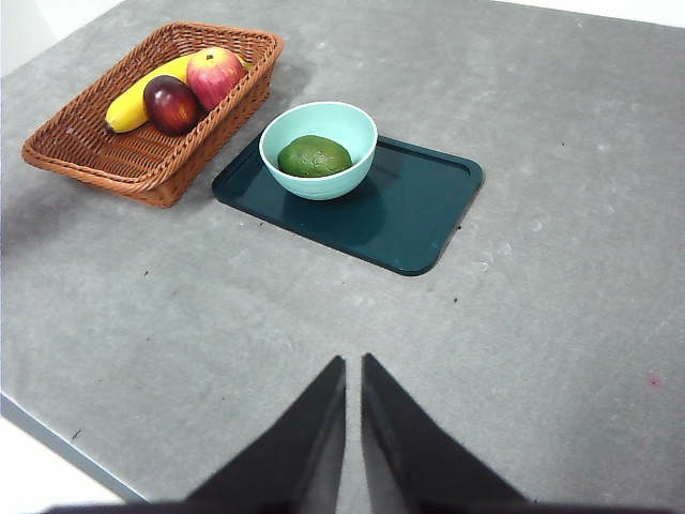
(1) Tell me: the red-orange fruit at (214, 76) or the dark green avocado, which is nearer the camera? Tell me briefly.
Solution: the dark green avocado
(2) What's the actual width across the red-orange fruit at (214, 76)? Tell me briefly.
Solution: 68 millimeters or so.
(3) At what distance from the camera does the banana appear? Answer in a sentence.
Solution: The banana sits about 577 millimeters away.
(4) I'm wondering how far the dark maroon fruit at (170, 102) is from the dark tray at (412, 208). Tell me briefly.
Solution: Around 306 millimeters, point to point.
